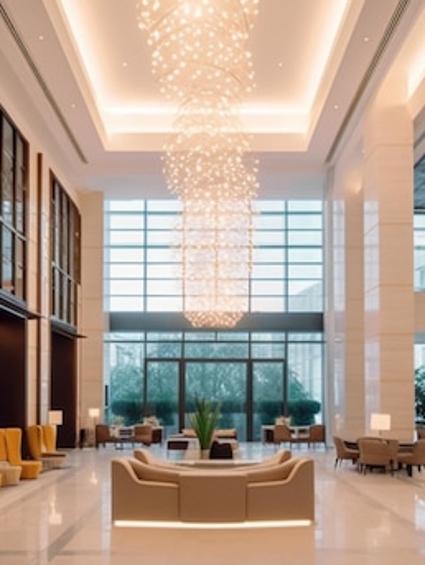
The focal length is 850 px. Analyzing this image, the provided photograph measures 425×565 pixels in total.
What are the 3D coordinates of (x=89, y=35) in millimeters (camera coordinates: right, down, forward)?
(-2283, -4594, 15878)

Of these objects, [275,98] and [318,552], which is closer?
[318,552]

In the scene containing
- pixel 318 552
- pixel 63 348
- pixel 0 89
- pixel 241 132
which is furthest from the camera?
pixel 63 348

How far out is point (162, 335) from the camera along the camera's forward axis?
2906 cm

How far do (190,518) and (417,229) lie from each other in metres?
21.9

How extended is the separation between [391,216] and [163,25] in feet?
30.9

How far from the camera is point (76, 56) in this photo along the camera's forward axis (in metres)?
15.4

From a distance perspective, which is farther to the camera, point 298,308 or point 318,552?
point 298,308

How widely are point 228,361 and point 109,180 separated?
796 cm

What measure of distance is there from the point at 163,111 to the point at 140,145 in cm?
101

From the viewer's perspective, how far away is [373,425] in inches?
604

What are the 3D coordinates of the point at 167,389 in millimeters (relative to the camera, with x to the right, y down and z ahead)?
(-1530, 3620, 28677)

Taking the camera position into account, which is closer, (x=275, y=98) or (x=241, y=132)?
(x=241, y=132)

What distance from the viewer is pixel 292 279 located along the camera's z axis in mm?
28846

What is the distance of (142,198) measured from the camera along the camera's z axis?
26859 millimetres

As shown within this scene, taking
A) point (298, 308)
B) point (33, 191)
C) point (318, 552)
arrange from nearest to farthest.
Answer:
point (318, 552) < point (33, 191) < point (298, 308)

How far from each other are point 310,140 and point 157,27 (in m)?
11.9

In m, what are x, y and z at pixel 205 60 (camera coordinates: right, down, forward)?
(-0.08, -2.42, 9.28)

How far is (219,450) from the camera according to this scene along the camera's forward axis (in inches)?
562

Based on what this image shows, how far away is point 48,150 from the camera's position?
66.2 feet

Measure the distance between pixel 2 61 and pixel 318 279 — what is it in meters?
16.3

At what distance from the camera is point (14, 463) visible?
15024 millimetres

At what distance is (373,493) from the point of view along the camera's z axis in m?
12.9
